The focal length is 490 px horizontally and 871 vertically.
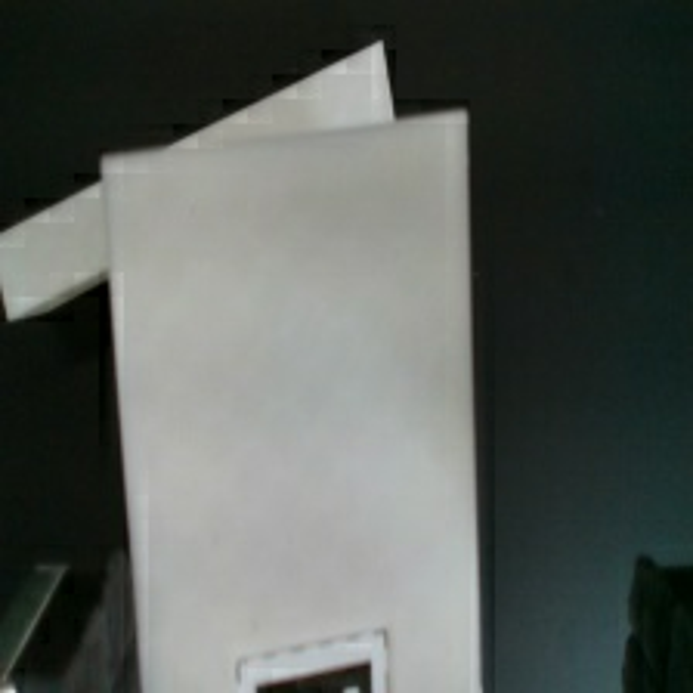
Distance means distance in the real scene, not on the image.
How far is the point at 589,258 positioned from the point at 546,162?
0.118 ft

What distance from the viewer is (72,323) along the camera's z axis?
0.770ft

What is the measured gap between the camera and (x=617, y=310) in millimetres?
253

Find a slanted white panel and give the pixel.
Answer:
[295, 403]

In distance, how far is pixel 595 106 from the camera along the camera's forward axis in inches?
9.68

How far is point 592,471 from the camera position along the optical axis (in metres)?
0.258

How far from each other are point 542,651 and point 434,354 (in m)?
0.223

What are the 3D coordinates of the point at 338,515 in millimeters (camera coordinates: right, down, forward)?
(-2, 16, 80)

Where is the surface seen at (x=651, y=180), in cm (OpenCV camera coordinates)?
(15.3, -4.6, 25.0)

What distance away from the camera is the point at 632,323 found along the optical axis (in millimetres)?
254

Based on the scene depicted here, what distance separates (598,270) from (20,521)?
0.975 ft

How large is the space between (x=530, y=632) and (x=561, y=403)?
7.0 centimetres

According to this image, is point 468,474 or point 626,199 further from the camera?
point 626,199

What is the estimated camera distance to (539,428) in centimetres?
25.4

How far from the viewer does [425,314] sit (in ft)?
0.256

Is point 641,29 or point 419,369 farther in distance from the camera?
point 641,29

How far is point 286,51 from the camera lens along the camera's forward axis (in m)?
0.234
